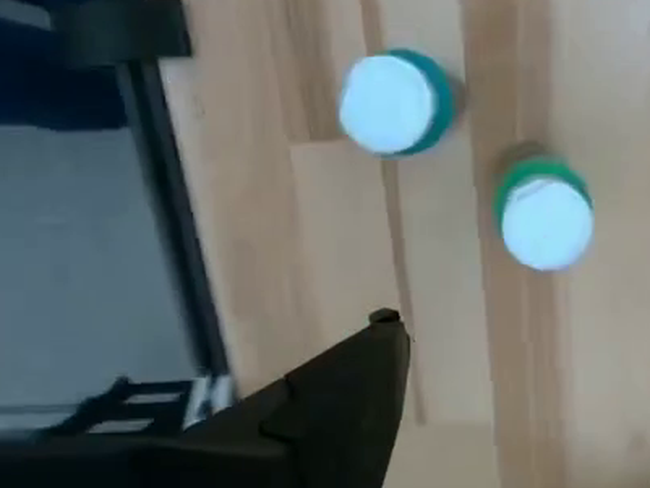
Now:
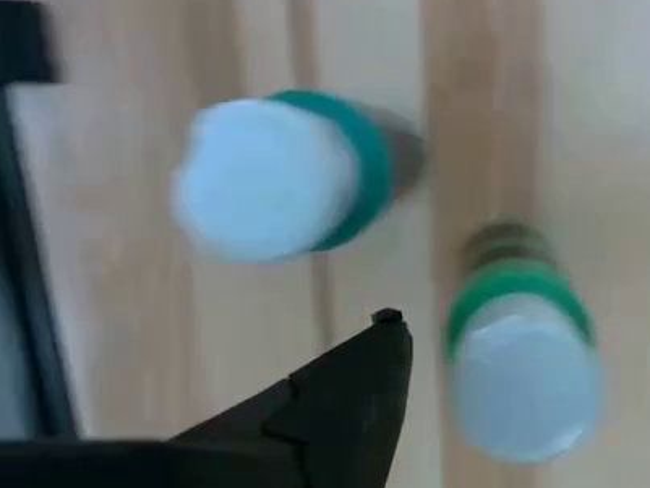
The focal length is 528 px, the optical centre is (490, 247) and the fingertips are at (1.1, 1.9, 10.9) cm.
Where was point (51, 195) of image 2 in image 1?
[192, 144]
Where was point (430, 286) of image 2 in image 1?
[474, 189]
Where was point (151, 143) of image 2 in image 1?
[262, 98]
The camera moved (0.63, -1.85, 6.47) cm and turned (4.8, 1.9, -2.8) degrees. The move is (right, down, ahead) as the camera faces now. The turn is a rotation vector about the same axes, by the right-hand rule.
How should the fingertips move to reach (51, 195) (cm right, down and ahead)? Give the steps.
In image 1: (192, 144)
Lens distortion: small
Corrected for the turn = (192, 144) rotated by (-4.8, -1.9, 2.8) degrees = (177, 173)
Disparity in x = 177 - 51 = 126 px
Pixels from centre = 177 - 490 = -313 px
Depth = (focal length · move right - pixels from centre · move ahead) / disparity = (528 · 0.63 - (-313) · 6.47) / 126 = (332.64 - (-2025.11)) / 126 = 2357.75 / 126 = 18.7 cm
Right of the camera ≈ -15.8 cm
Down from the camera ≈ -1.9 cm
From the fingertips = (right, down, depth) - fingertips = (-15.8, -1.9, 18.7) - (1.1, 1.9, 10.9) = (-16.9, -3.8, 7.8) cm
Is that point where the fingertips would close? no
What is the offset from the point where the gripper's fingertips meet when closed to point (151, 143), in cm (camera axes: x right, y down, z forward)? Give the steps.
In image 1: (262, 98)
Lens distortion: small
Corrected for the turn = (262, 98) rotated by (-4.8, -1.9, 2.8) degrees = (252, 132)
Disparity in x = 252 - 151 = 101 px
Pixels from centre = 252 - 490 = -238 px
Depth = (focal length · move right - pixels from centre · move ahead) / disparity = (528 · 0.63 - (-238) · 6.47) / 101 = (332.64 - (-1539.86)) / 101 = 1872.5 / 101 = 18.5 cm
Right of the camera = (x - centre x) · depth / focal length = (151 - 490) · 18.5 / 528 = -11.9 cm
Down from the camera = (y - centre y) · depth / focal length = (143 - 247) · 18.5 / 528 = -3.6 cm
From the fingertips = (right, down, depth) - fingertips = (-11.9, -3.6, 18.5) - (1.1, 1.9, 10.9) = (-13.0, -5.5, 7.6) cm
Is that point where the fingertips would close? no
